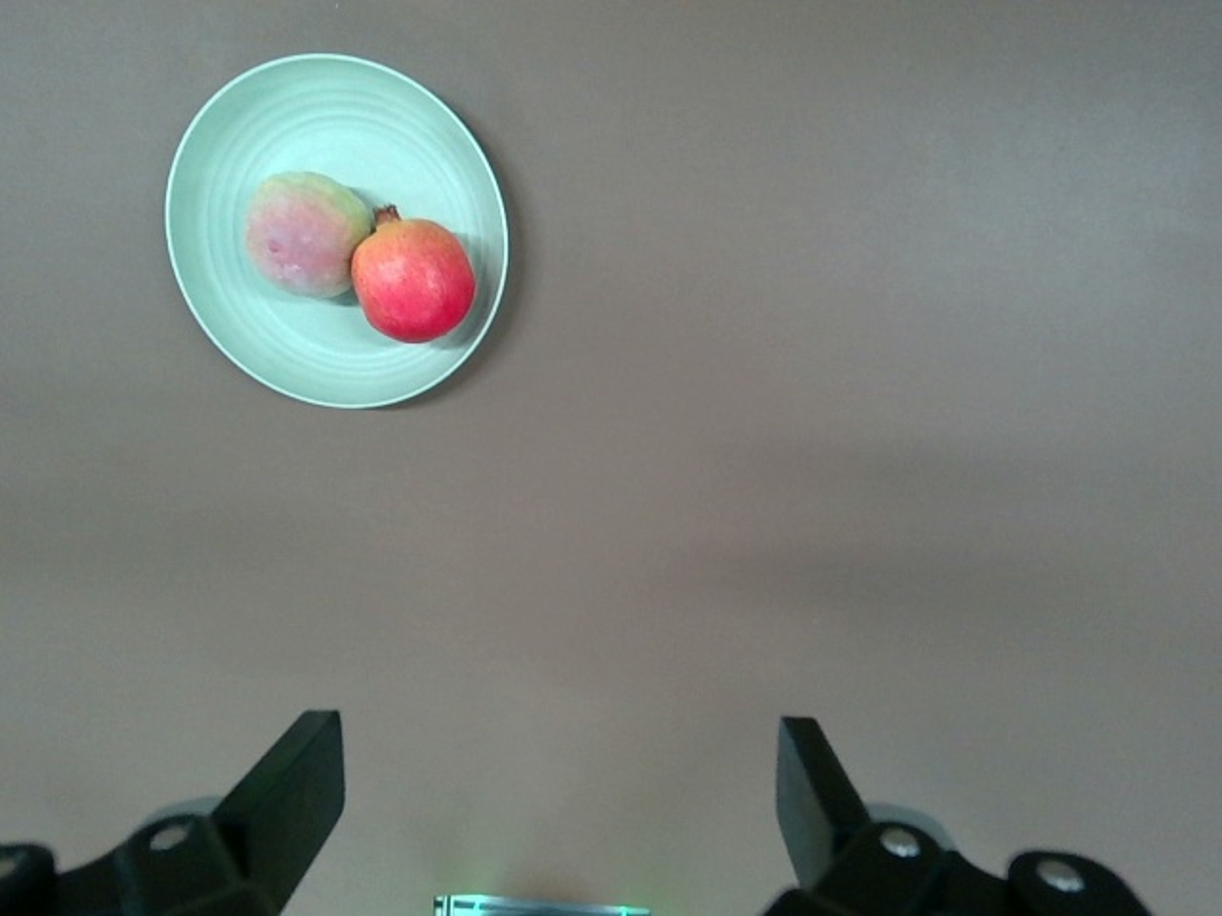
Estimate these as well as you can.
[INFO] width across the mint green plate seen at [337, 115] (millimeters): 227
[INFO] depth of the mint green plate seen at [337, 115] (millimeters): 489
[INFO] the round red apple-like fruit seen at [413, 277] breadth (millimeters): 77
